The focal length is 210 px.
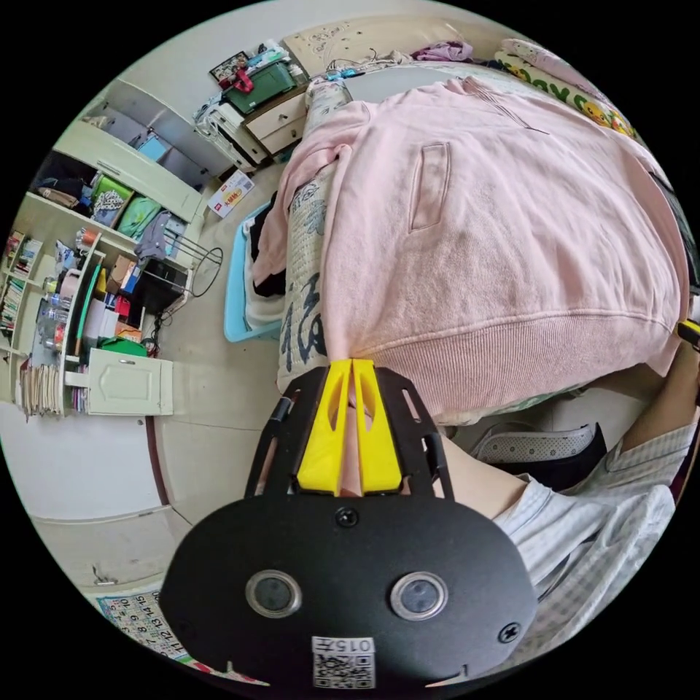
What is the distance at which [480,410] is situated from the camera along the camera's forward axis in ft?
0.686

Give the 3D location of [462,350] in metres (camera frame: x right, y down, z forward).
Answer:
(0.089, -0.005, 0.155)

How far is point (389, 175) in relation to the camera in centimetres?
20.4

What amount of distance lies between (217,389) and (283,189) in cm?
112.8

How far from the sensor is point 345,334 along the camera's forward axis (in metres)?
0.201

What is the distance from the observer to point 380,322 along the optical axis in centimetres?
18.5

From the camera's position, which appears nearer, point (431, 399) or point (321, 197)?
point (431, 399)

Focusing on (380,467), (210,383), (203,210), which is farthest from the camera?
(203,210)

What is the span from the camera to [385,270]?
192mm

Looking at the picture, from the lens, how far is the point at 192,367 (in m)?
1.208

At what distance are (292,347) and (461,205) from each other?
24.3 centimetres

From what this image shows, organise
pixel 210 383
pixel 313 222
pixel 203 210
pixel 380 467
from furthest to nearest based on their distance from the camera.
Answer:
pixel 203 210, pixel 210 383, pixel 313 222, pixel 380 467

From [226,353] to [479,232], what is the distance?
1282 mm

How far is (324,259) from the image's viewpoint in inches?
8.30

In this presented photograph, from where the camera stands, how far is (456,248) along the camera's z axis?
0.479 ft

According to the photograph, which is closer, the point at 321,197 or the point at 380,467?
the point at 380,467

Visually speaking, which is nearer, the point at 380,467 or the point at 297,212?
the point at 380,467

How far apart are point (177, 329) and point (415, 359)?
202.6 centimetres

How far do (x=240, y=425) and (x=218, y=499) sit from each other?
645mm

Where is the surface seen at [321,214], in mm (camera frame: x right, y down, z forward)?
(-49, -207, 254)

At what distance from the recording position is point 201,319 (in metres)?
1.238

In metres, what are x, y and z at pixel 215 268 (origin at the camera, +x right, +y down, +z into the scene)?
(-1.071, -0.678, 1.275)

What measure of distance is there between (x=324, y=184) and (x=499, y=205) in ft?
0.939
